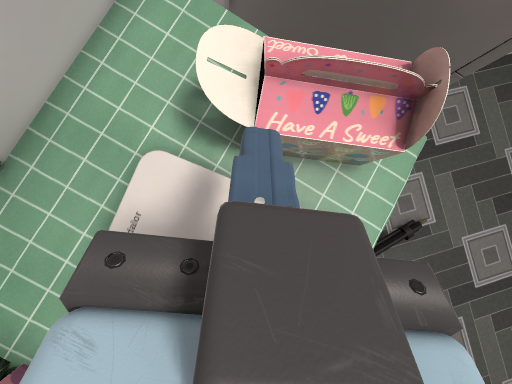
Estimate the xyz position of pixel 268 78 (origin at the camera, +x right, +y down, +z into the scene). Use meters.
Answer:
(0.009, -0.086, 0.207)

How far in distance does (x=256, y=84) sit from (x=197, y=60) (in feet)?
0.170

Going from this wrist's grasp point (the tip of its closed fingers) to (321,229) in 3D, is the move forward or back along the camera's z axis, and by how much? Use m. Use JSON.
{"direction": "back", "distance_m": 0.102}

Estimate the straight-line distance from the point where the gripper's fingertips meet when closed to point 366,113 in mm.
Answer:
114

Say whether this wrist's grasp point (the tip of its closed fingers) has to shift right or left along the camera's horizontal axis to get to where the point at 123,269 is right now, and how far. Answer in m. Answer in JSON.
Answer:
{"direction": "left", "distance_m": 0.033}

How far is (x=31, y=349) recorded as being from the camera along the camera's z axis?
0.266 metres

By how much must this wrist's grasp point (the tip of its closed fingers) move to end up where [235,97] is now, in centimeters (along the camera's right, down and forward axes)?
(-1.7, -4.8, 5.2)

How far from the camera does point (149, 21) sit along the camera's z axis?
0.294 metres

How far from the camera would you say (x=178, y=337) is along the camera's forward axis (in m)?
0.055

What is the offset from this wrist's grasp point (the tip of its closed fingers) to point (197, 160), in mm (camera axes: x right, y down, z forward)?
(-64, -9, 136)

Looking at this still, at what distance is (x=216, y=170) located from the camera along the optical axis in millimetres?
294

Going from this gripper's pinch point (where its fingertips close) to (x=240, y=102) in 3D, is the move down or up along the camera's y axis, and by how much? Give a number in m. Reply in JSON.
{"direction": "up", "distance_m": 0.045}

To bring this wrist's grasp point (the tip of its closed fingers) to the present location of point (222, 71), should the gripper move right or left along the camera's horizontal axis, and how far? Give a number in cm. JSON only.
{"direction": "left", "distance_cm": 2.6}

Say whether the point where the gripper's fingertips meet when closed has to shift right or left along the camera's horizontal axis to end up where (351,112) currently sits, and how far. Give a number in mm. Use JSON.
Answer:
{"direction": "right", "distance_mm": 75}

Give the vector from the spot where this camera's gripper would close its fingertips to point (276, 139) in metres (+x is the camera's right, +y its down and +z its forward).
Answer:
(0.009, -0.002, -0.017)

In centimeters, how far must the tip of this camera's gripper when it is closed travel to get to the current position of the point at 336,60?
8.1

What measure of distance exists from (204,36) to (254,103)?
59 mm

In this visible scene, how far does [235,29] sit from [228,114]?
6.5 cm

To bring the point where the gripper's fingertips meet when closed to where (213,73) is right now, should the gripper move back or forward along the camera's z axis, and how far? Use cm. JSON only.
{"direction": "forward", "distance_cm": 4.0}

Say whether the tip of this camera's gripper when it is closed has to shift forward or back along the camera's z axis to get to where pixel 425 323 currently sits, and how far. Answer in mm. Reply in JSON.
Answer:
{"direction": "back", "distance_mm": 90}
